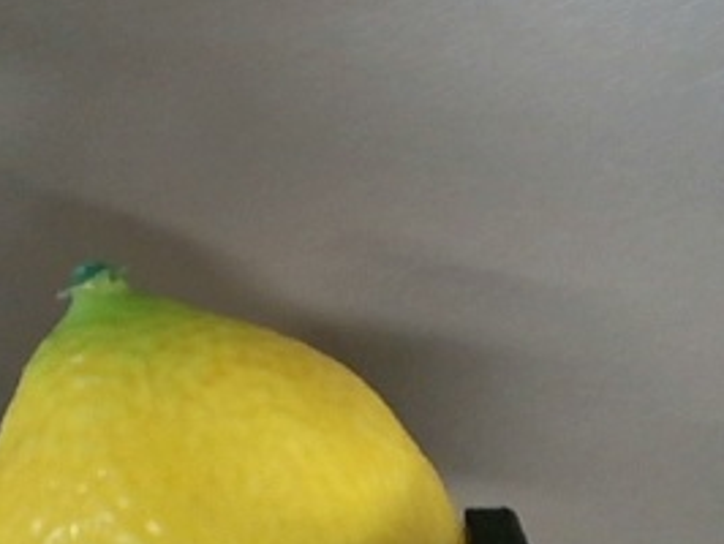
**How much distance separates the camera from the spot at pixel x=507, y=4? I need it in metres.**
about 0.173 metres

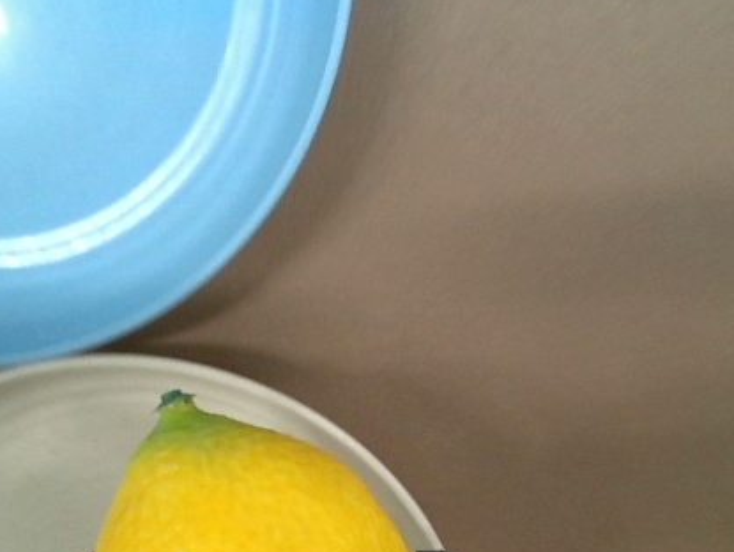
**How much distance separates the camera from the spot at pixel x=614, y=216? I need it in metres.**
about 0.182 metres

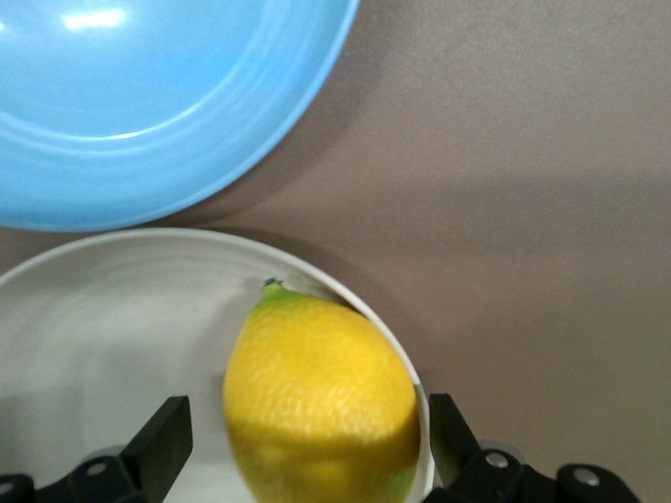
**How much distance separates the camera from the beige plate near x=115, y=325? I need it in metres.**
about 0.172 metres

